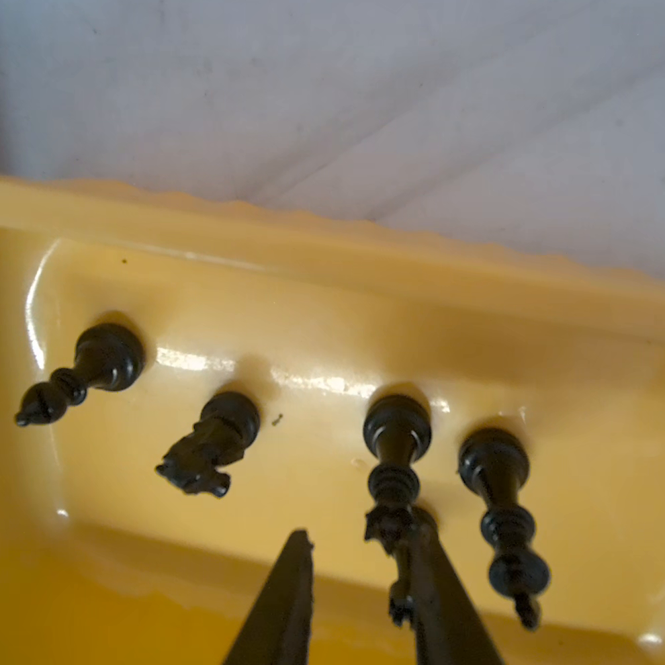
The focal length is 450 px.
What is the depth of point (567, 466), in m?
0.13
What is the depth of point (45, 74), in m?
0.12
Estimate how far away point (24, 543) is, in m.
0.15
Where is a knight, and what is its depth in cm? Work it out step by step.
Position in the image: (219, 439)
Opposite edges: (182, 490), (253, 401)
Apparent size = sqrt((253 - 182)**2 + (490 - 401)**2) = 114 px
Physical size ~ 3.0 cm
Distance = focal length * physical size / apparent size = 450 * 3.0 / 114 = 11.8 cm
